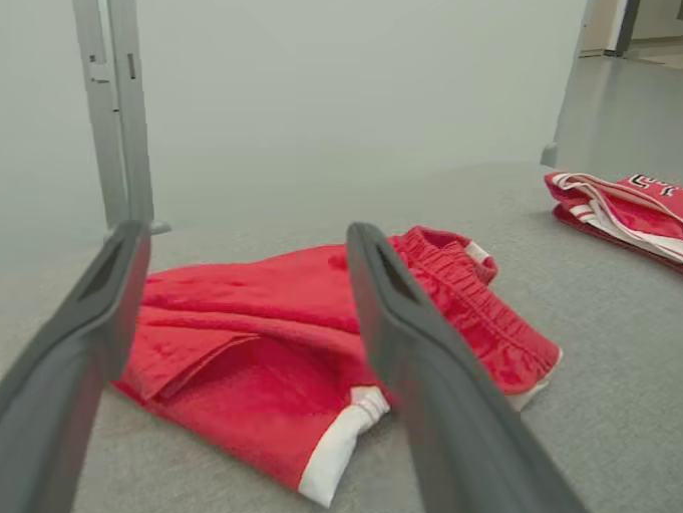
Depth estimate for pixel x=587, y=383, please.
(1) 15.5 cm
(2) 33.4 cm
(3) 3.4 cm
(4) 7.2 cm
2
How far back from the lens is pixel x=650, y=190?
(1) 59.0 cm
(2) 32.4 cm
1
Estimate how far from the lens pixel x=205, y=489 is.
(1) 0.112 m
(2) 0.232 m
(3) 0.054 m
2
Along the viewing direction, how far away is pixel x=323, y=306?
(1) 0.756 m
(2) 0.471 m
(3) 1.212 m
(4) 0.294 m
4
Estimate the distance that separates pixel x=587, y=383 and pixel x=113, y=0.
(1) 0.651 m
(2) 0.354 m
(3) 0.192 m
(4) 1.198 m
1
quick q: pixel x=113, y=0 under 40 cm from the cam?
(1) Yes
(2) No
2
